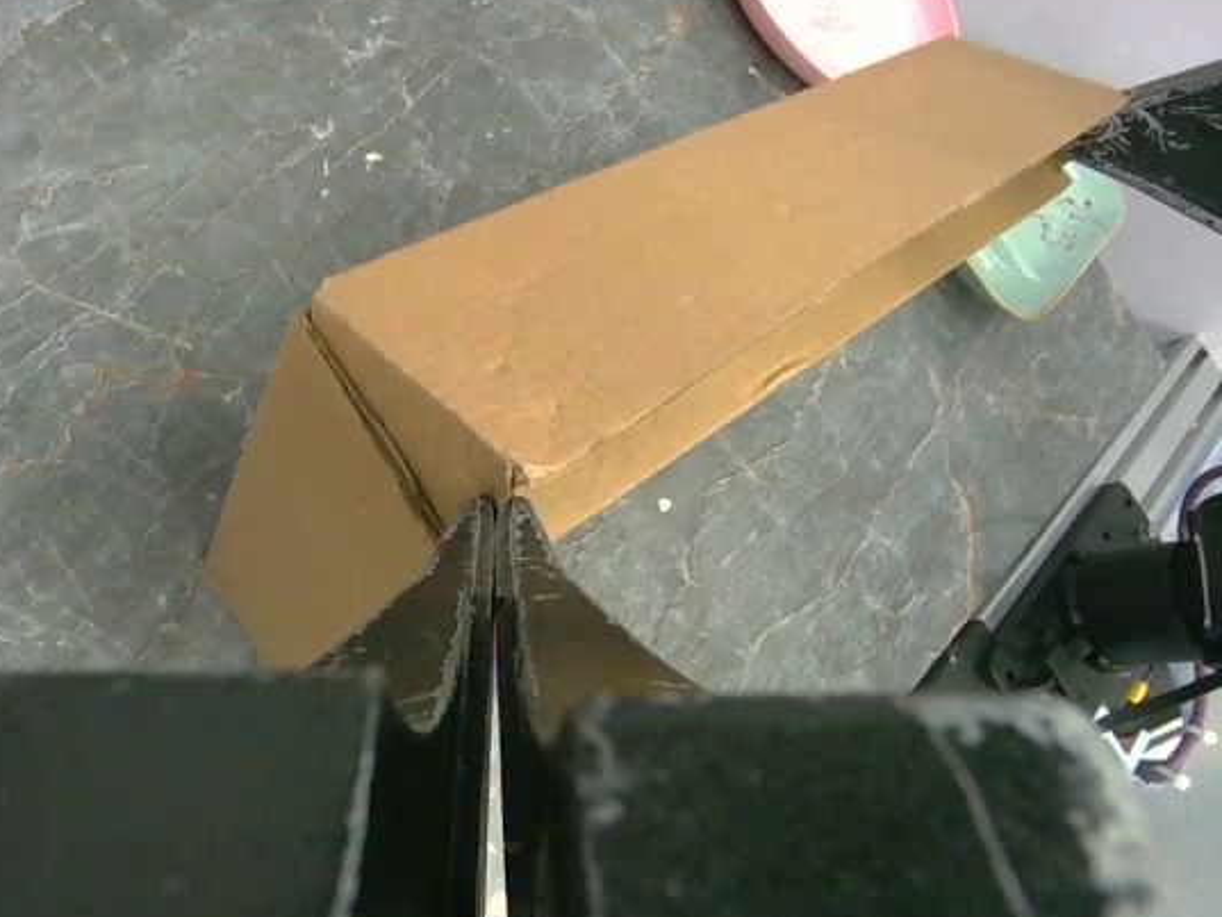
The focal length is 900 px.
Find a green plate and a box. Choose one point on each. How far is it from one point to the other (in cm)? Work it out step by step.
Green plate: at (1027, 269), depth: about 57.2 cm
Box: at (547, 349), depth: about 15.8 cm
Gap in the image plane: about 33.9 cm
Depth gap = 57.2 - 15.8 = 41.4 cm
Total distance = sqrt(gap in the image plane^2 + depth gap^2) = sqrt(33.9^2 + 41.4^2) = 53.5 cm
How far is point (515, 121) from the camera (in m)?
0.44
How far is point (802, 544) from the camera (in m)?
0.44
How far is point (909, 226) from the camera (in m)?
0.20
